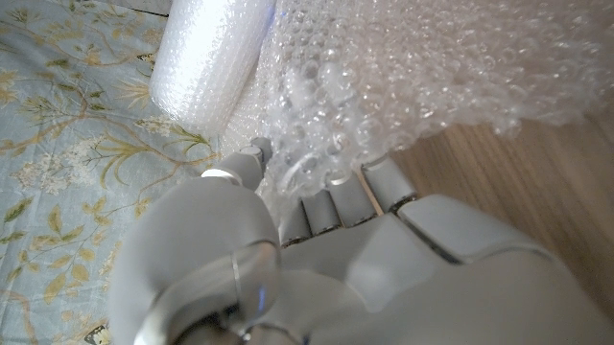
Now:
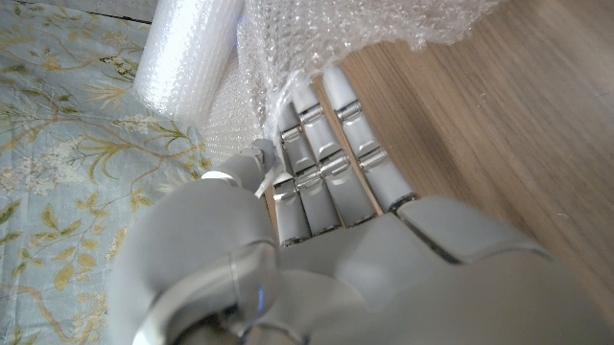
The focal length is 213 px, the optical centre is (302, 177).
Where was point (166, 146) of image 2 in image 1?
[185, 151]
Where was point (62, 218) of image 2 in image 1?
[67, 222]
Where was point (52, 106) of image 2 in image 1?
[82, 102]
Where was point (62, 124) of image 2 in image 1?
[87, 121]
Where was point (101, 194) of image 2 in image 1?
[108, 199]
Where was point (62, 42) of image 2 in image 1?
[106, 38]
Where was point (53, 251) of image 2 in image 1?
[50, 257]
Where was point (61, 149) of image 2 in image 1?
[81, 147]
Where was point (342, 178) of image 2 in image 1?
moved
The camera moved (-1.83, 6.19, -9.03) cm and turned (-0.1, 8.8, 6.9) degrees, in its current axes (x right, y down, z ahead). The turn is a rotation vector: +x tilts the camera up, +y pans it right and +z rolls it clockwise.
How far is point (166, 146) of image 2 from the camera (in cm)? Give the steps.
In image 1: (185, 151)
Lens distortion: small
Corrected for the turn = (185, 151) rotated by (0.1, -8.8, -6.9) degrees = (135, 166)
Disparity in x = 135 − 166 = -31 px
Pixels from centre = 135 − 302 = -167 px
Depth = (focal length × move right − pixels from centre × move ahead) / disparity = (213 × (-1.83) − (-167) × (-9.03)) / (-31) = (-389.79 − 1508.01) / (-31) = -1897.8 / (-31) = 61.2 cm
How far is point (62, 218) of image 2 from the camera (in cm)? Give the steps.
In image 1: (67, 222)
Lens distortion: small
Corrected for the turn = (67, 222) rotated by (0.1, -8.8, -6.9) degrees = (-11, 268)
Disparity in x = -11 − 62 = -73 px
Pixels from centre = -11 − 302 = -313 px
Depth = (focal length × move right − pixels from centre × move ahead) / disparity = (213 × (-1.83) − (-313) × (-9.03)) / (-73) = (-389.79 − 2826.39) / (-73) = -3216.18 / (-73) = 44.1 cm
